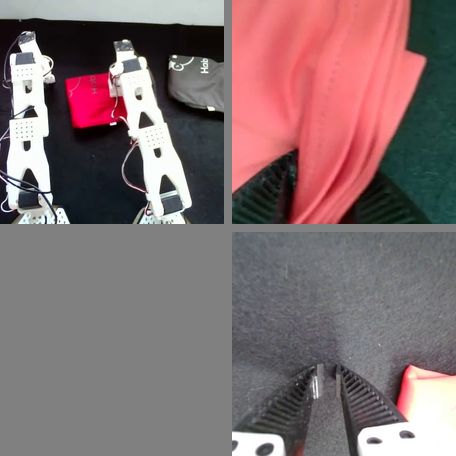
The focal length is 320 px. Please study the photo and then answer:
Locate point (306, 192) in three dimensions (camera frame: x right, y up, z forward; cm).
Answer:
(-1.3, -2.9, 11.3)

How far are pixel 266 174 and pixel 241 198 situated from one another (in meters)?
0.01

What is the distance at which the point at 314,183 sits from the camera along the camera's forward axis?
11.3 cm

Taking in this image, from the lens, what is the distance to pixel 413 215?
0.308 feet

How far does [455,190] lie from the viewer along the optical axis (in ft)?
0.44

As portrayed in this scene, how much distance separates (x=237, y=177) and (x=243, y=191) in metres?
0.02

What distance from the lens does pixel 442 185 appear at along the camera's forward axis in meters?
0.13

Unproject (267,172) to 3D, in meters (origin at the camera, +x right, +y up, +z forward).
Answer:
(-0.027, -0.021, 0.110)

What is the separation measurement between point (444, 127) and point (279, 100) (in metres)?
0.07

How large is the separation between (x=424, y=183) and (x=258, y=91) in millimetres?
76

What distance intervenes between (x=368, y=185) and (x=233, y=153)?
54mm

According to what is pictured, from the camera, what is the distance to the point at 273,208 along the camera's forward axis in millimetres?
97

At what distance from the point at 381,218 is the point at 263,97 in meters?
0.06

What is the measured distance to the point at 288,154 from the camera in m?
0.12

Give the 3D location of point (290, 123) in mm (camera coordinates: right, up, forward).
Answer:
(-21, -5, 122)

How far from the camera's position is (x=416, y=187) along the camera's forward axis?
13.2cm

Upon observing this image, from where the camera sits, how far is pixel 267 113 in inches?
4.77

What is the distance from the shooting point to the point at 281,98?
120 millimetres
